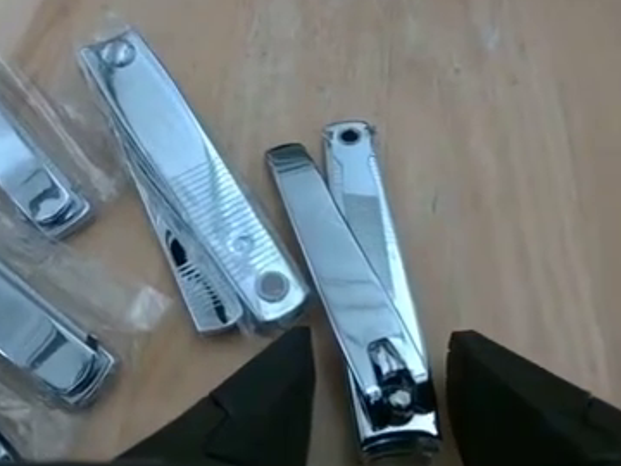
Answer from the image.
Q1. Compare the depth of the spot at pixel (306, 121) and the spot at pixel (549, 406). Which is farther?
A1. the spot at pixel (306, 121)

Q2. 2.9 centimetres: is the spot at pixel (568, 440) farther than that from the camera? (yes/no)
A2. yes

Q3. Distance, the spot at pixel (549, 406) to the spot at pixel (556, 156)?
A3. 8.7 centimetres

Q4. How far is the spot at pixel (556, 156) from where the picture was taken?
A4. 14.0 centimetres

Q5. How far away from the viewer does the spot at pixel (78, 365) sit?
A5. 10.6 centimetres

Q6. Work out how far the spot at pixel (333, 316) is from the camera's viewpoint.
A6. 10.6 centimetres

